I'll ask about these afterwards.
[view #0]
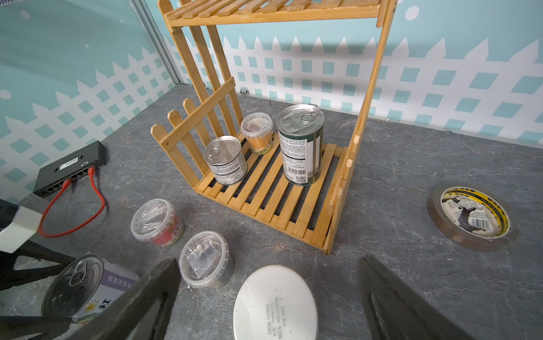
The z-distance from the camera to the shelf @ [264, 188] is 386 millimeters.
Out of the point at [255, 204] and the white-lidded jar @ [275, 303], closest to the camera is the white-lidded jar @ [275, 303].
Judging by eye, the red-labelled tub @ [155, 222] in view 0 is 328 millimeters from the camera.
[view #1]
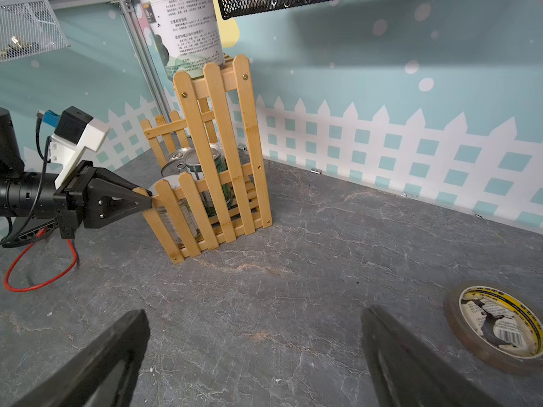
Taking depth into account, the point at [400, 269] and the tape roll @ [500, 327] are 119 millimeters apart.
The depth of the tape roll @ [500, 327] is 311 millimeters.
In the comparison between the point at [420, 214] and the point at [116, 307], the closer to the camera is the point at [116, 307].
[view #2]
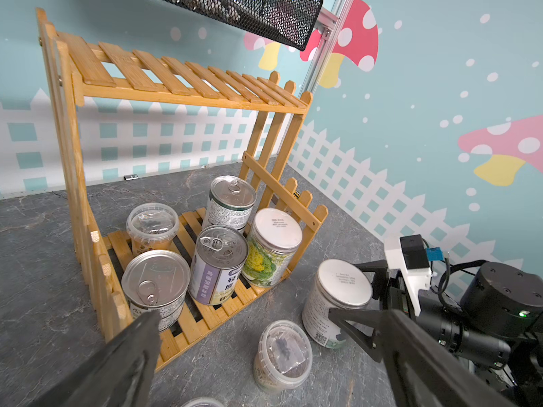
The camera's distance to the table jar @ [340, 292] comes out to 337 millimeters.
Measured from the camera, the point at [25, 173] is 392 millimeters away.
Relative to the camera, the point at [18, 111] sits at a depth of 343 millimeters.
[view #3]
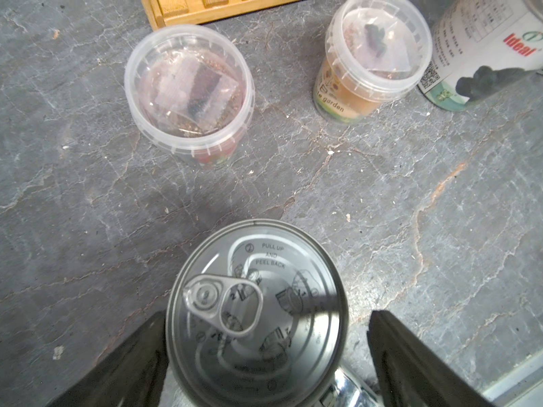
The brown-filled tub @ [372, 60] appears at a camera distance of 147 millimeters.
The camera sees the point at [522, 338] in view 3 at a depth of 201 millimeters.
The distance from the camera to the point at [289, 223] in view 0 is 336 millimeters.
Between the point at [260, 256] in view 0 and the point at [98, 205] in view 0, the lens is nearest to the point at [260, 256] in view 0.
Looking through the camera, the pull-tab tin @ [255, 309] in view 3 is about 91 millimeters away.
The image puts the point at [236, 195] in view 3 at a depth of 180 millimeters.
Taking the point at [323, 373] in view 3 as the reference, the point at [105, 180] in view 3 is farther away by 73 millimeters.
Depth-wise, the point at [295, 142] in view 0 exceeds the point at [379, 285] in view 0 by 214 millimeters.
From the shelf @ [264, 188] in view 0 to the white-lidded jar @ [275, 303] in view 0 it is 211 millimeters.
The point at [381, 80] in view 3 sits 137 millimeters from the camera.
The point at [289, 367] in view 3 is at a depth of 92 millimeters.
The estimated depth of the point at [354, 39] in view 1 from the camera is 434 millimeters.
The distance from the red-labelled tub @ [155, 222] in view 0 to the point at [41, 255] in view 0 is 138 millimeters.
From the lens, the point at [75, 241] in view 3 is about 157 millimeters away.
